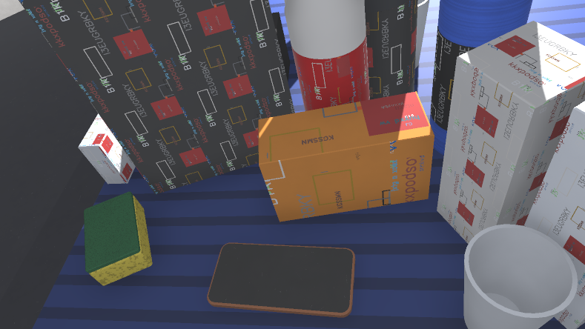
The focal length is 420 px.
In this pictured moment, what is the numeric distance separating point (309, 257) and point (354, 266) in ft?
0.149

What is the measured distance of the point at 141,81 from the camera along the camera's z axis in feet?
1.353

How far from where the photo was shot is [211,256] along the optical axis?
45.4 centimetres

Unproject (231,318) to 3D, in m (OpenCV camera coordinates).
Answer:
(-0.058, 0.149, 0.404)

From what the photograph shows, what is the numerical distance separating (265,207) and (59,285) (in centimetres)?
24.2

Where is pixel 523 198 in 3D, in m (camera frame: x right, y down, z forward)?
(0.187, 0.027, 0.337)

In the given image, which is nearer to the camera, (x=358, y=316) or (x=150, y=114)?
(x=358, y=316)

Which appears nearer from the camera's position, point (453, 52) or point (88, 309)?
point (453, 52)

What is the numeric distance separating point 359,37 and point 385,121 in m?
0.084

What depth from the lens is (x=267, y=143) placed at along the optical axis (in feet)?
1.344

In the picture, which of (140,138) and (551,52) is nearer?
(551,52)

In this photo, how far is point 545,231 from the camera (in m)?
0.309

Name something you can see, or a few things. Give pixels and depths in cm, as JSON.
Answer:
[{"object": "phone", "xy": [284, 279], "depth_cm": 41.1}, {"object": "cup", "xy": [514, 284], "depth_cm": 34.9}, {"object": "box", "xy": [511, 122], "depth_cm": 27.6}]

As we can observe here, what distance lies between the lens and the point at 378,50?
0.461 meters

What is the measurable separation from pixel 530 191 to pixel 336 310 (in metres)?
0.193

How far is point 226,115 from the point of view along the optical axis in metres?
0.467

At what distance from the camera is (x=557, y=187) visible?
0.908 feet

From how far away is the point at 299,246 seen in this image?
433 millimetres
